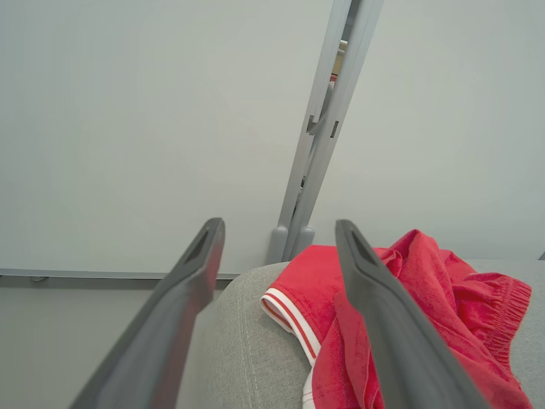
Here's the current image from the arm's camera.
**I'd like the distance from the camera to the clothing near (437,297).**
About 7.7 inches from the camera.

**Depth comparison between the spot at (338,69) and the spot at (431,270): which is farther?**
The spot at (338,69) is further away.

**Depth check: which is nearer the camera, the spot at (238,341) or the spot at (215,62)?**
The spot at (238,341), by the look of it.

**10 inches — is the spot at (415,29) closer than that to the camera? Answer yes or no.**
no

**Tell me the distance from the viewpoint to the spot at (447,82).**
That's 22.2 inches.

